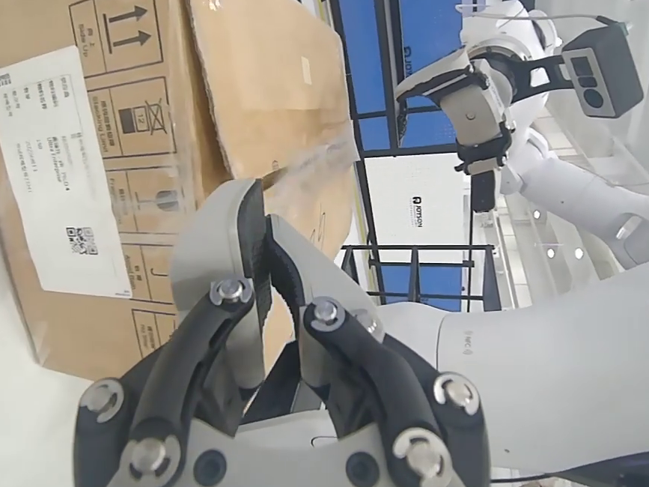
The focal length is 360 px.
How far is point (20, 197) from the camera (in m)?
0.20
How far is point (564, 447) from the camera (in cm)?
38.2
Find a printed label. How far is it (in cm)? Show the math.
Pixel: (55, 174)
Edges: (30, 59), (83, 294)
Span in pixels = √((83 − 30)² + (294 − 59)²) = 241 px
Physical span ≈ 12.8 cm
Depth = focal length × physical span ÷ span in pixels = 360 × 12.8 ÷ 241 = 19.1 cm
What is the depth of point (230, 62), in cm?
17.1
